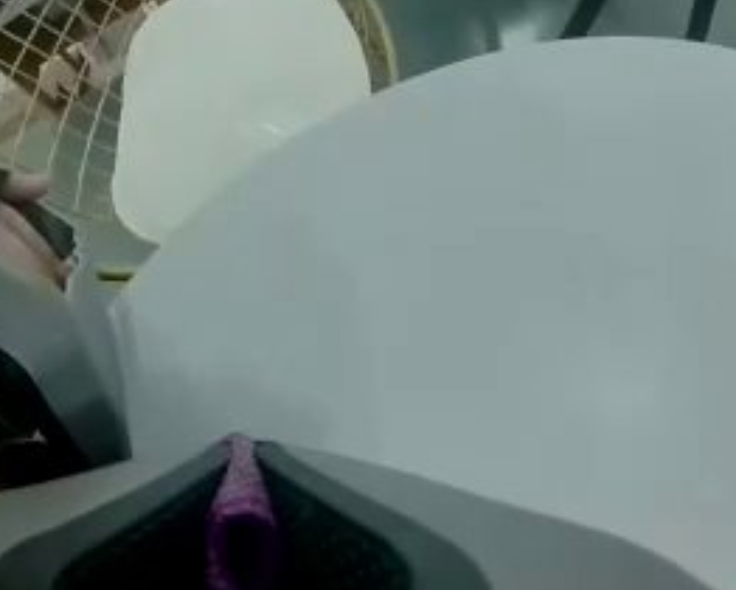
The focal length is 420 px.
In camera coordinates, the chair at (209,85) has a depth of 43 cm.
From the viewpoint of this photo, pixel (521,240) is 15 cm away.
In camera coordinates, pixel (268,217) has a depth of 16 cm.
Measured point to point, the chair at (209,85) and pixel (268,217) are 37 cm apart.
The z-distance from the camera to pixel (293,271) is 16 cm.
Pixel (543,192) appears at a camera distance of 15 cm.
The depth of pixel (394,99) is 17 cm.
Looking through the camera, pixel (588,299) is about 14 cm away.
